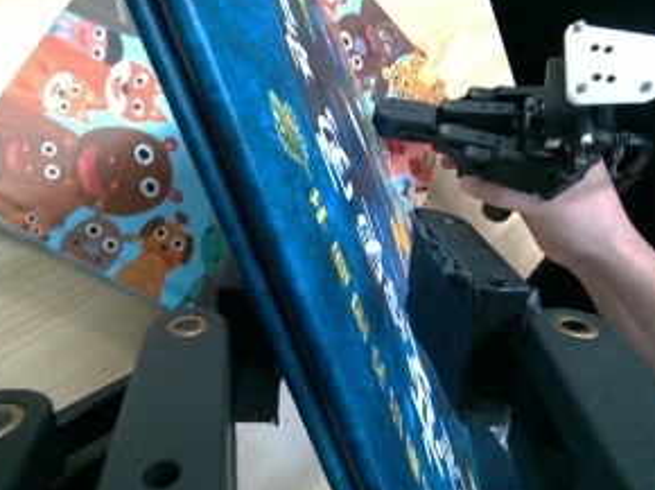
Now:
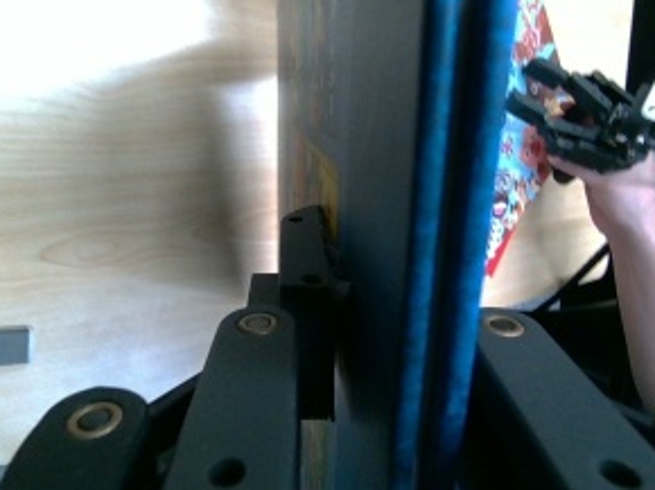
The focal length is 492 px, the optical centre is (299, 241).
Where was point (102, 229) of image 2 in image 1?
out of view
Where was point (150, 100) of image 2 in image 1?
out of view
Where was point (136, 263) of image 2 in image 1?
out of view
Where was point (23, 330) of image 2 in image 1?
out of view
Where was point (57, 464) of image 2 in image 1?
on the gripper
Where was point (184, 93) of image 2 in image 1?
out of view
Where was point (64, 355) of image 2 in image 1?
out of view
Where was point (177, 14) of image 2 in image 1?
out of view
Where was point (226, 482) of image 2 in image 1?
on the gripper
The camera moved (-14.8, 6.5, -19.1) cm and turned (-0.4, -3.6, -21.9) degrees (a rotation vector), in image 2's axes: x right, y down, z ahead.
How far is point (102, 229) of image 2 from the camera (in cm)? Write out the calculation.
Match in image 1: out of view, so can't triangulate
Estimated depth: about 30.6 cm
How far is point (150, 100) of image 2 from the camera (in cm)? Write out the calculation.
Match in image 1: out of view, so can't triangulate
Estimated depth: about 31.1 cm
